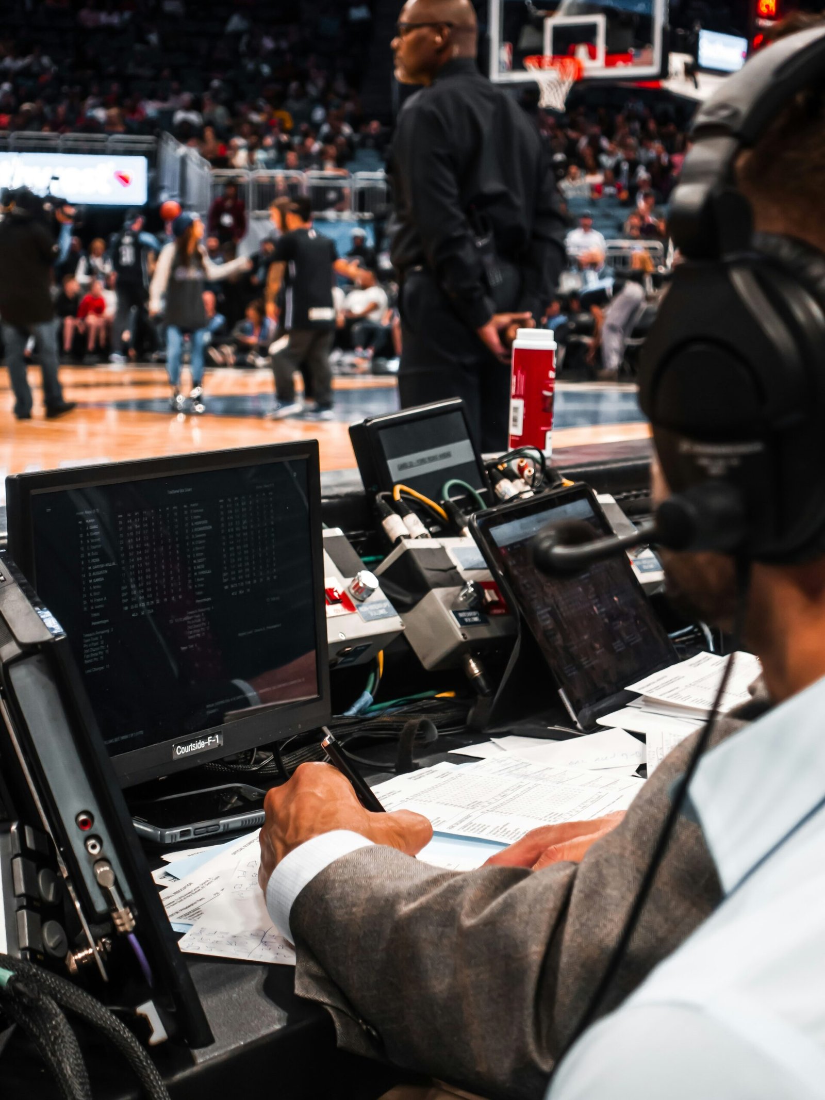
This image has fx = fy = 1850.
Estimate the computer monitor at column 185, row 596's real width, not how big it looks in the image. Roughly is fine. Tell me briefly.
Answer:
Looks like 0.3 meters.
the black cable at column 670, row 820 vs the white shirt cuff, which is further away
Answer in a sentence.
Answer:
That's the white shirt cuff.
Depth estimate for the computer monitor at column 185, row 596, please. Roughly is fine. Answer in a sentence.
Answer:
I'd say 1.9 meters.
What is the distance between the camera and the tablet at column 574, row 604? Roughly is fine. Tell me briefly.
Answer:
Estimated at 2.3 meters.
